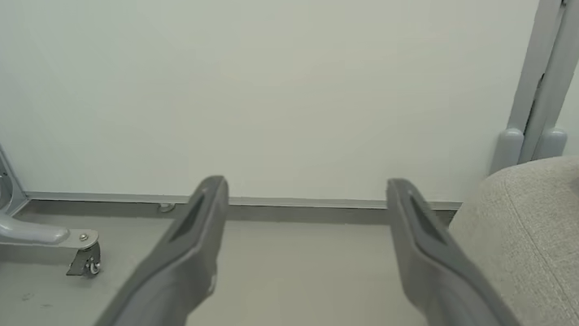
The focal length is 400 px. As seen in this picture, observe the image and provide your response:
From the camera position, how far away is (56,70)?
668 mm

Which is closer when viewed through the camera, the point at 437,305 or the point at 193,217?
the point at 437,305

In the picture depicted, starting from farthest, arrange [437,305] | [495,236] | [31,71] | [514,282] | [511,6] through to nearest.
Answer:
[31,71]
[511,6]
[495,236]
[514,282]
[437,305]

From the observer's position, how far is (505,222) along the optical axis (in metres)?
0.352

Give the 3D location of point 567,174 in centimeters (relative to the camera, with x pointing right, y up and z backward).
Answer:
(25.5, -1.1, -36.0)

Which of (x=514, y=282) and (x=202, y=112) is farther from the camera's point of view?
(x=202, y=112)

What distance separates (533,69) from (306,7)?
350 millimetres

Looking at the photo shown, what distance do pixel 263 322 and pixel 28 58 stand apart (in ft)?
1.916

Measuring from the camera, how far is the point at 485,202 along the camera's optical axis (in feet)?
1.288

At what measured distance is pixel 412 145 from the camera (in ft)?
2.211

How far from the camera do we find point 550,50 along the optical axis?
22.44 inches

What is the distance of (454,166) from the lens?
2.250 ft

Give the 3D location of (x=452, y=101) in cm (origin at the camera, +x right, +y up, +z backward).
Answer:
(25.8, 9.7, -62.5)

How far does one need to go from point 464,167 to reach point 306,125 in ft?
0.926

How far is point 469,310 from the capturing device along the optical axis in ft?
0.225

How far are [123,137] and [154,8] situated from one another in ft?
0.822

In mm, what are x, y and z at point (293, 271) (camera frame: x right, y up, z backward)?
(7, -194, -715)

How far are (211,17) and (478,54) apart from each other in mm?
400

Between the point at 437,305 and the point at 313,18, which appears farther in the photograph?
the point at 313,18

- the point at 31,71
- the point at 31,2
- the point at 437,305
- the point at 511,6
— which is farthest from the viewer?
the point at 31,71

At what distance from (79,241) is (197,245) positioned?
0.730m

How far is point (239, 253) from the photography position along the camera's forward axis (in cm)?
75.8

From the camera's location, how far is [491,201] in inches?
15.11
